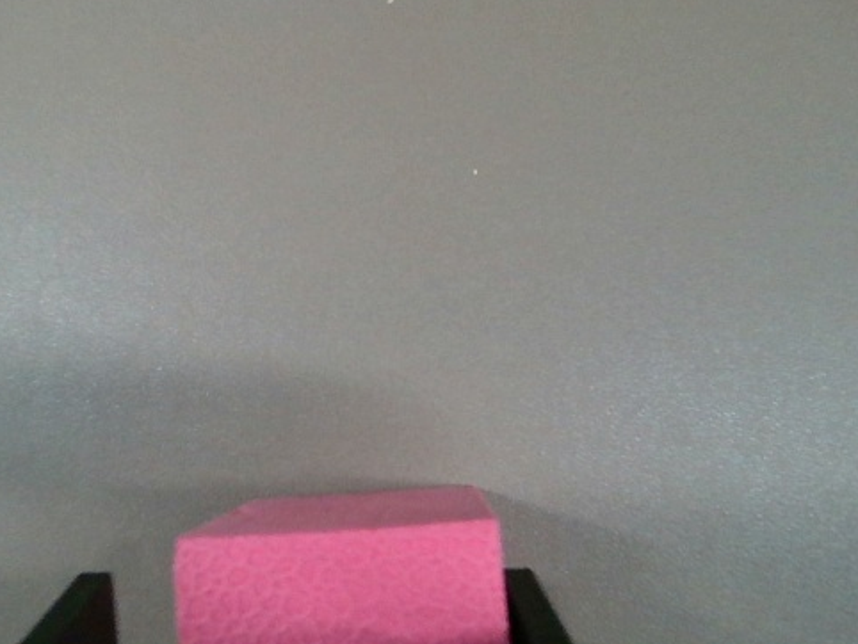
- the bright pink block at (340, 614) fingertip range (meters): 0.041
